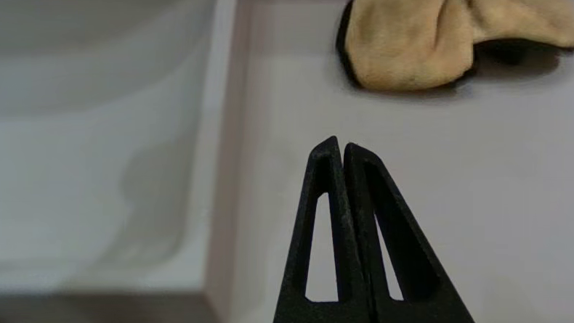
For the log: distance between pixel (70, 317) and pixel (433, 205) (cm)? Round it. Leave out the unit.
24

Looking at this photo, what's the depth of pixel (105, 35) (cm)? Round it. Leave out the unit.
47

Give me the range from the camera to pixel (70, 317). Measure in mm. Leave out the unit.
269

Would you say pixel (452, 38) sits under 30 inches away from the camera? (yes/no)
Yes.

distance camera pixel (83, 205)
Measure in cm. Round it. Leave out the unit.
36

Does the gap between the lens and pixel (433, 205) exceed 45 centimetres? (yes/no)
No.

